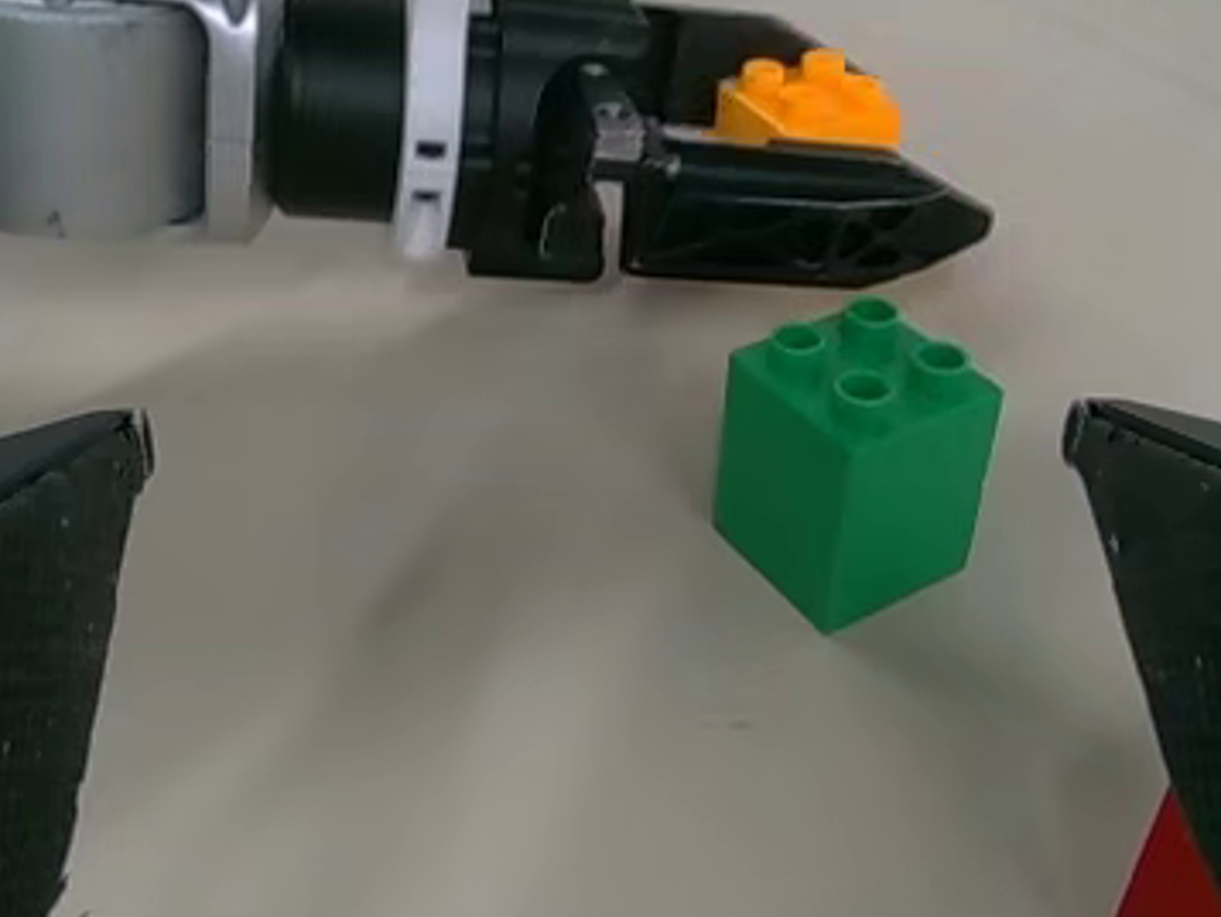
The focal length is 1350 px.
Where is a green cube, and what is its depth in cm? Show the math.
Location: (856, 419)
Endpoints: (722, 439), (981, 491)
Apparent size = √((981 − 722)² + (491 − 439)²) = 264 px
Actual size ≈ 4.3 cm
Depth = focal length × actual size ÷ apparent size = 1350 × 4.3 ÷ 264 = 22.0 cm
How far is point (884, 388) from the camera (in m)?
0.213
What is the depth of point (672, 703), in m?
0.211
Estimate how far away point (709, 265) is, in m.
0.272
